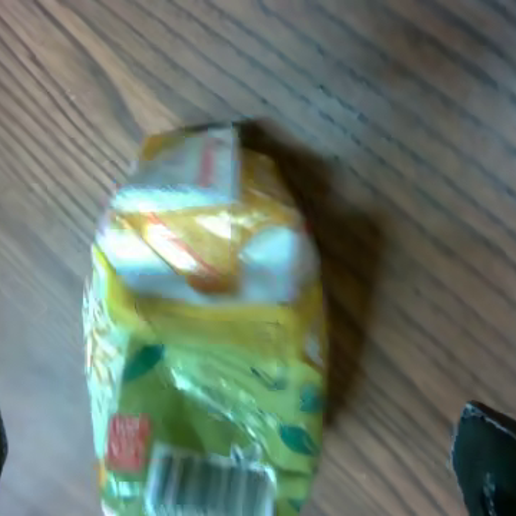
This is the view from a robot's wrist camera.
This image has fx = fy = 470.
**Turn the image a quarter turn counterclockwise. Which of the barcode or the packet at pixel (204, 330) would then be further right?**
The barcode

**Printing this photo line by line beginning at the top, would the barcode start printing later than the packet at pixel (204, 330)?**
Yes

